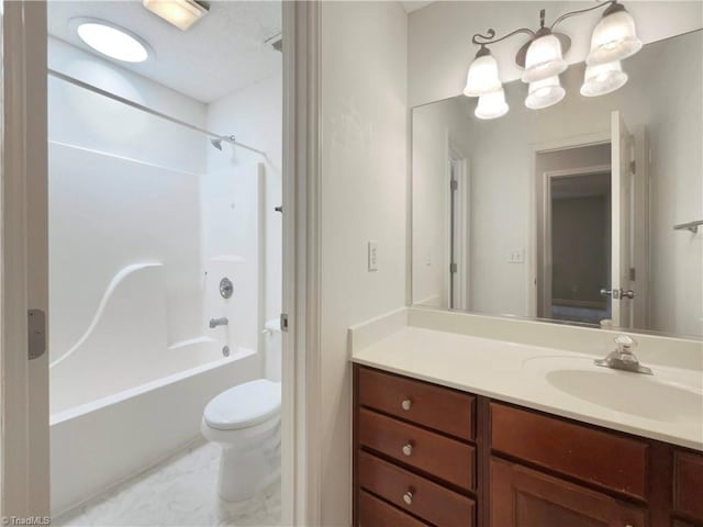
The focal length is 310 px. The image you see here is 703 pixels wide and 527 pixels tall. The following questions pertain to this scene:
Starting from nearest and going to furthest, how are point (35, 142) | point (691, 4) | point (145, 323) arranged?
point (35, 142) < point (691, 4) < point (145, 323)

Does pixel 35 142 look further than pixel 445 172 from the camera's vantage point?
No

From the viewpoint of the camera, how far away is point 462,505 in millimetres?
951

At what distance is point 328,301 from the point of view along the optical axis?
3.51 feet

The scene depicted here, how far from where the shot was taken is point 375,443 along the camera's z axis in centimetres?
113

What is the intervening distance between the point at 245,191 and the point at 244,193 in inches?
0.7

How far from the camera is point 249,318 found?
88.3 inches

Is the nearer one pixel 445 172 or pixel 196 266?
pixel 445 172

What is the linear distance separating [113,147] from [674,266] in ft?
10.2

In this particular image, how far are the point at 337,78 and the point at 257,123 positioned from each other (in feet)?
4.57

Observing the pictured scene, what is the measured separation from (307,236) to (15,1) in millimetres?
747

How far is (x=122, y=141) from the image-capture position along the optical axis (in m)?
2.17

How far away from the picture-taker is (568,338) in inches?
48.7

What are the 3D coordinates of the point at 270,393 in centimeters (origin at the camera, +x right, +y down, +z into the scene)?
(-44, 70, 165)

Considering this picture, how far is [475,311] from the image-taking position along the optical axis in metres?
1.48

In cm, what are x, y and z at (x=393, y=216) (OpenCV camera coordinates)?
(21, -23, 150)

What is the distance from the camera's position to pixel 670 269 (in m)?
1.12

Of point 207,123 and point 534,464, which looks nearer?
point 534,464

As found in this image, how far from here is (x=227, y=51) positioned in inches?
75.4

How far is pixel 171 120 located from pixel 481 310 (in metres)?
2.13

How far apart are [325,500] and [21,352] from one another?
1.00m

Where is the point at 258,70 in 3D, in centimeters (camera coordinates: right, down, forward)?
(-65, -135, 213)

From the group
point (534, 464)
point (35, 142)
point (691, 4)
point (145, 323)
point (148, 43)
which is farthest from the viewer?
point (145, 323)
